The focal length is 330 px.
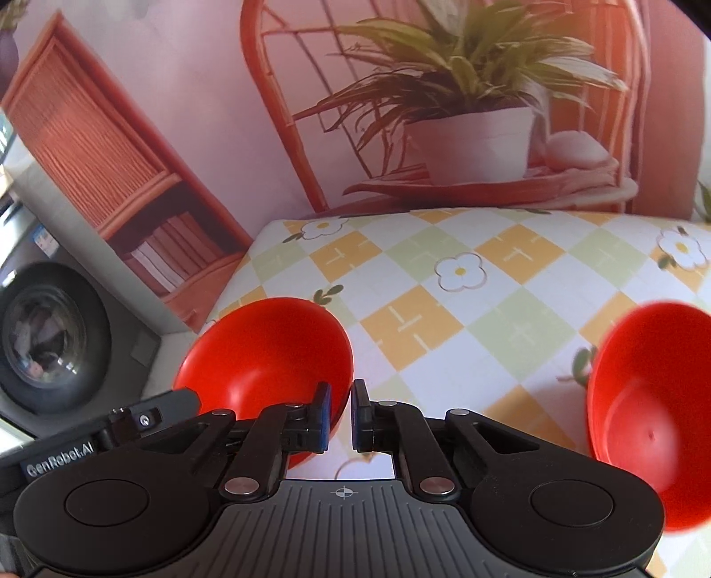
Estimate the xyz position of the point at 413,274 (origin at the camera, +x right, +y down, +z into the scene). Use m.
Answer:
(0.060, -0.029, 0.266)

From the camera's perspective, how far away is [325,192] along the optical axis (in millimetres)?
394

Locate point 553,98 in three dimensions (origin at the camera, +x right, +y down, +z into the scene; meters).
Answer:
(0.217, -0.214, 0.232)

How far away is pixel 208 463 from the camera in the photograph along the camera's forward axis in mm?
67

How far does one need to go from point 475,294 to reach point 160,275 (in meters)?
0.474

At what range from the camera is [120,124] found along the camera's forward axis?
0.287m

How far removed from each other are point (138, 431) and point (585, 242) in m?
0.337

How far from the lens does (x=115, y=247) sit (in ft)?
1.421

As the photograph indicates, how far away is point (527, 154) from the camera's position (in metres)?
0.291

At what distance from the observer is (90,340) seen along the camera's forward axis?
0.882m

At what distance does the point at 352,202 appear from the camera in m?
0.404

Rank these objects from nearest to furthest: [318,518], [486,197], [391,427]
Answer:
[318,518]
[391,427]
[486,197]

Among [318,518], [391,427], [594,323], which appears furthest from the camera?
[594,323]

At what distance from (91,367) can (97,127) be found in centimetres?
89.0

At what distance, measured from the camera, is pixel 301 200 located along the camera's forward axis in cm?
40.6

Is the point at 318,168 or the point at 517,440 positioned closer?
the point at 517,440

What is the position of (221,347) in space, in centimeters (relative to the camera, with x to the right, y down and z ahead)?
(-7.2, 2.2, 19.3)

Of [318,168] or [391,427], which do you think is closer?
[391,427]

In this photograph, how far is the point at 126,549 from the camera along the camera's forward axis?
0.033 m

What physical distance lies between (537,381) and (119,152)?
494mm

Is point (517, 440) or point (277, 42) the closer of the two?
point (517, 440)

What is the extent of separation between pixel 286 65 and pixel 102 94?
0.224m

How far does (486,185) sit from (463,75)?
131 mm
